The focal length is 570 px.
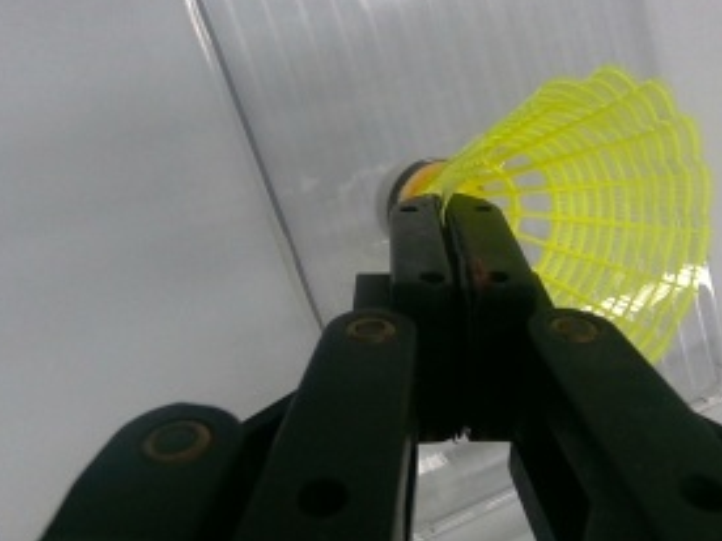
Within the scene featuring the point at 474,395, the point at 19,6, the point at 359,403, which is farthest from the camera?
the point at 19,6

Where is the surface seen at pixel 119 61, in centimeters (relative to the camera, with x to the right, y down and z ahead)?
(-7.2, -6.3, 17.7)

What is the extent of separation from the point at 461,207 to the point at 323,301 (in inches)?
3.05

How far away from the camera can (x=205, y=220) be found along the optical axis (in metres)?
0.186

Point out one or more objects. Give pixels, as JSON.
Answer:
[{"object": "clear plastic tray", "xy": [289, 124]}, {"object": "yellow shuttlecock", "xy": [587, 228]}]

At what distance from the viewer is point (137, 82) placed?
179mm

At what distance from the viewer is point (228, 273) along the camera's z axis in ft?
0.621

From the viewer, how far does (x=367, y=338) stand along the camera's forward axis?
0.080 metres

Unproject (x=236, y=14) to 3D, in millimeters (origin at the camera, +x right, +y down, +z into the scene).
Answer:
(-38, -79, 180)

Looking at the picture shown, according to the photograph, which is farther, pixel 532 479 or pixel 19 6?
pixel 19 6

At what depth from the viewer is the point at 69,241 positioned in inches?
7.12

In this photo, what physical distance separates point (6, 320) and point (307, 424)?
155 millimetres

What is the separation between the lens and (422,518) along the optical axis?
0.687 ft

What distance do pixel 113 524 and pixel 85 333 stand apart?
0.146 meters

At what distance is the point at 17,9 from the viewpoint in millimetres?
172

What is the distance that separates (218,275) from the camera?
0.189m

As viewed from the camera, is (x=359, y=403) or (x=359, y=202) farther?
(x=359, y=202)

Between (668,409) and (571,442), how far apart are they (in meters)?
0.012
